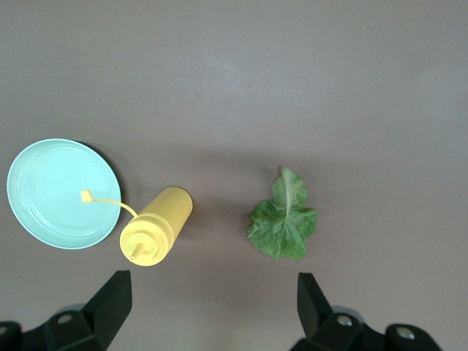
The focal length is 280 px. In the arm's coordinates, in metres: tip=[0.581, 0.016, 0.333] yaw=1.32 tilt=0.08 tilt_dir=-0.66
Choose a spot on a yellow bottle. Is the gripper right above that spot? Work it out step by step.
Yellow bottle: at (148, 237)
Where the gripper would land: (233, 175)
Gap right in the image ~ -0.096 m
Gap up in the image ~ -0.043 m
Image right, in the arm's axes = (cos(yaw), sin(yaw)) = (cos(1.32), sin(1.32)) = (0.248, 0.969)
Image up, in the arm's axes = (-sin(yaw), cos(yaw)) = (-0.969, 0.248)
Move = gap right * image right + gap up * image up = -0.096 * (0.248, 0.969) + (-0.043) * (-0.969, 0.248) = (0.018, -0.104) m
Target = tip + move = (0.581, 0.016) + (0.018, -0.104) = (0.599, -0.088) m
Length of the move = sqrt(0.018**2 + (-0.104)**2) = 0.106 m
Lined up (within 0.02 m)? 0.106 >= 0.02, so no
